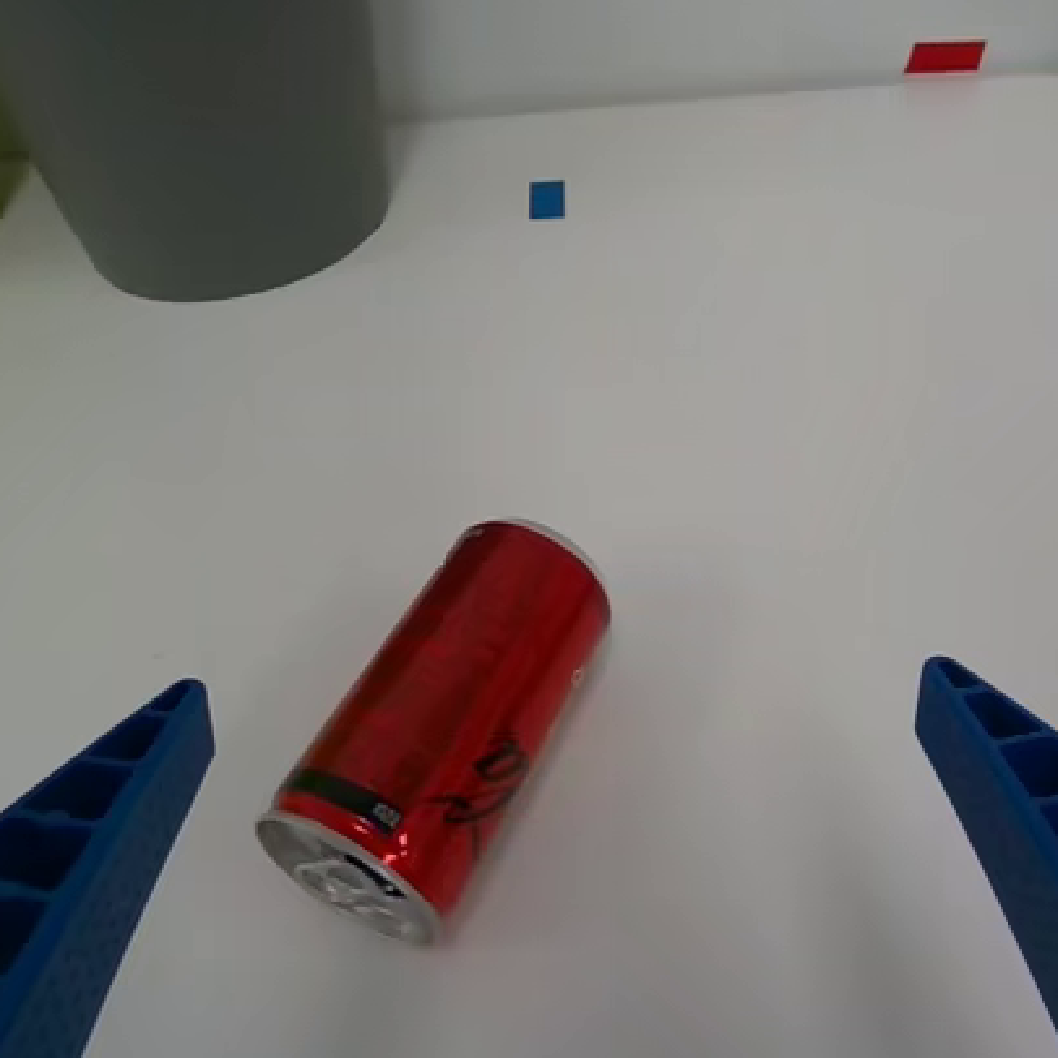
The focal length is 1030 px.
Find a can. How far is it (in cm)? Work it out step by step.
Location: (444, 723)
Edges: (333, 909), (555, 540)
Size in the image = √((555 − 333)² + (909 − 540)²) = 431 px
Real size ≈ 11.2 cm
Distance = focal length × real size ÷ size in the image = 1030 × 11.2 ÷ 431 = 26.8 cm
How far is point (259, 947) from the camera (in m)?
0.262
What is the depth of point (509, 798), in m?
0.261
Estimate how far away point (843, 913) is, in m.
0.259
